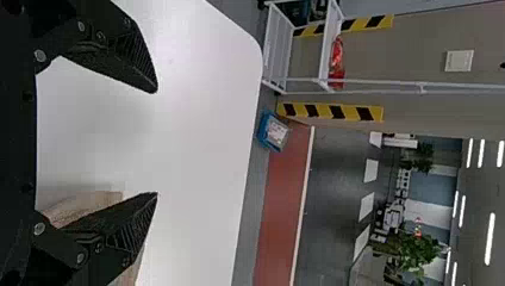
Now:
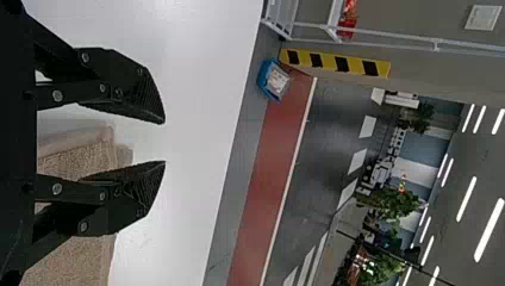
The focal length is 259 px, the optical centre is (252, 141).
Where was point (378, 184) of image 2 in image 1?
[392, 229]
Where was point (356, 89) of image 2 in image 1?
[354, 135]
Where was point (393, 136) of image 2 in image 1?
[398, 177]
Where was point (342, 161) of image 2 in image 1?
[350, 208]
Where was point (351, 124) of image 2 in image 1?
[354, 169]
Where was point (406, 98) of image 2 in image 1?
[404, 139]
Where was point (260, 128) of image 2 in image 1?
[264, 180]
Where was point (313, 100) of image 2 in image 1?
[314, 148]
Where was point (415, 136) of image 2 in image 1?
[420, 176]
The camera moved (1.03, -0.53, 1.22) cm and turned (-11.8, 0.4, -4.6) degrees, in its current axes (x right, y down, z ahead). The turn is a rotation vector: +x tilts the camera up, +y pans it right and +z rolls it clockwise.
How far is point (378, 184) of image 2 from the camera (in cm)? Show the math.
Match in image 1: (392, 229)
Lens distortion: small
With the camera's turn undone = (392, 229) rotated by (11.8, -0.4, 4.6) degrees = (378, 183)
Disparity in y = 183 - 184 = -1 px, too small to triangulate
Depth by eye: about 854.1 cm
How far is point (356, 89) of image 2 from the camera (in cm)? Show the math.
Match in image 1: (354, 135)
Lens distortion: small
With the camera's turn undone = (354, 135) rotated by (11.8, -0.4, 4.6) degrees = (357, 89)
Disparity in x = 357 - 356 = 1 px, too small to triangulate
Depth by eye: about 456.0 cm
